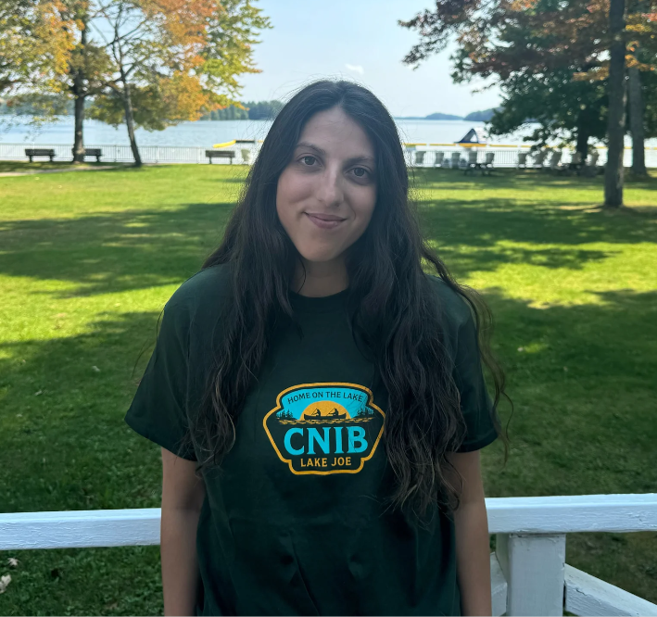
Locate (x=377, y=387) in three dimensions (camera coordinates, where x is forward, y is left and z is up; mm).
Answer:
(1633, -115, -186)

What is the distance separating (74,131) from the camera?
1287 inches

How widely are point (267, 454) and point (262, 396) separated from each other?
131 millimetres

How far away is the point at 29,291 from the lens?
28.9ft

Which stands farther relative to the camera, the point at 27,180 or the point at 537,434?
the point at 27,180

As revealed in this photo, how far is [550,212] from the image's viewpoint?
53.4ft

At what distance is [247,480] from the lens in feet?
5.23

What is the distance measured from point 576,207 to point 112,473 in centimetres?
1531

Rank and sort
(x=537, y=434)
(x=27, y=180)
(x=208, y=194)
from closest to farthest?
(x=537, y=434)
(x=208, y=194)
(x=27, y=180)

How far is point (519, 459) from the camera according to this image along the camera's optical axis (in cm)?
472

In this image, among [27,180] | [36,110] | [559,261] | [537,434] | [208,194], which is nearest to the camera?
[537,434]

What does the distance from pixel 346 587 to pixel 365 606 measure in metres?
0.07

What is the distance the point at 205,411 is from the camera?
1.62 metres

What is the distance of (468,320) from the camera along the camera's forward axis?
1.74m

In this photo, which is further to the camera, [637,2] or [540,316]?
[637,2]

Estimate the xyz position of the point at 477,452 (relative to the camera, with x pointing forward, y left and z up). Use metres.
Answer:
(1.78, -0.38, -0.37)

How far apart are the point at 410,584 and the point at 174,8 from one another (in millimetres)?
33762

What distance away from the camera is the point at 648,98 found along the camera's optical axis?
29.6 meters

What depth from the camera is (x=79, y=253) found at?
11102 mm

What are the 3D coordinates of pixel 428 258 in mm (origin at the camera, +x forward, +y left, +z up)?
(1950, -281, 142)

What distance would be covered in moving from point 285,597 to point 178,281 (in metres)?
7.98

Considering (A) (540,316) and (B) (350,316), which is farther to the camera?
(A) (540,316)

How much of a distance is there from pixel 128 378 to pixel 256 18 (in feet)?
109
